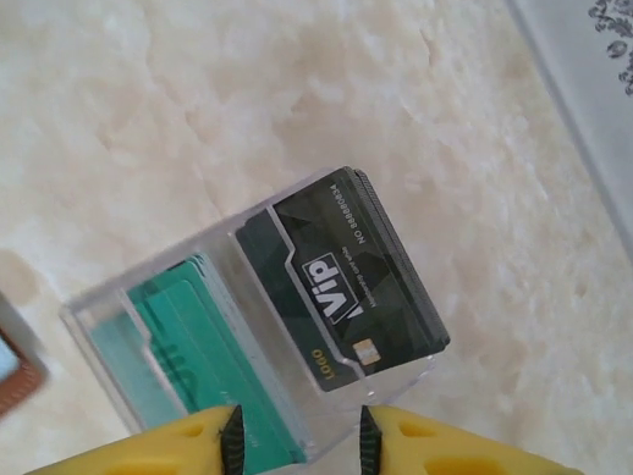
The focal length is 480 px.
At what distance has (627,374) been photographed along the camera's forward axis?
405 mm

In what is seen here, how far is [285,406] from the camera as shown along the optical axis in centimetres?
18.5

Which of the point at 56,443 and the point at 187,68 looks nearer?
the point at 56,443

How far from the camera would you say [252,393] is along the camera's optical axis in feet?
0.604

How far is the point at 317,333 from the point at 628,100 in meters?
0.374

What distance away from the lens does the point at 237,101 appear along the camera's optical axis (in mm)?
264

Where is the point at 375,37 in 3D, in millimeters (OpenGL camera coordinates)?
(40, 135, -327)

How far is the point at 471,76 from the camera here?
1.218 ft

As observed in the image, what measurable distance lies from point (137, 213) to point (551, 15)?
1.304 feet

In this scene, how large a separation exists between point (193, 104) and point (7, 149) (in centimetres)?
9.0

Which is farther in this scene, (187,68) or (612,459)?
(612,459)

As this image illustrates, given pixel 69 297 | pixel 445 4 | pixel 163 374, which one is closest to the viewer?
pixel 163 374

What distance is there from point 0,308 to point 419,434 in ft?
0.601

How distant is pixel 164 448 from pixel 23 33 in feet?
0.718

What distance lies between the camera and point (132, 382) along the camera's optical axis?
204mm

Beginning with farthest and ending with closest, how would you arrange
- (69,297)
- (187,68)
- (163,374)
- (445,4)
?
(445,4) → (187,68) → (69,297) → (163,374)

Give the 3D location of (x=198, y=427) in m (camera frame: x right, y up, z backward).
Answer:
(-0.020, -0.032, -0.079)

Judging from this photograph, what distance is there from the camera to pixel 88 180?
21.6 cm

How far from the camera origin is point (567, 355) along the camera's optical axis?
1.209 feet

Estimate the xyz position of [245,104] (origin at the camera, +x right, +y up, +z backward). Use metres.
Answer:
(-0.040, 0.073, -0.266)

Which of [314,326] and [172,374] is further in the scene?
[314,326]

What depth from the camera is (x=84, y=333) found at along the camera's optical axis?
0.663 feet

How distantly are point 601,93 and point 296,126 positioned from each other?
0.310 meters
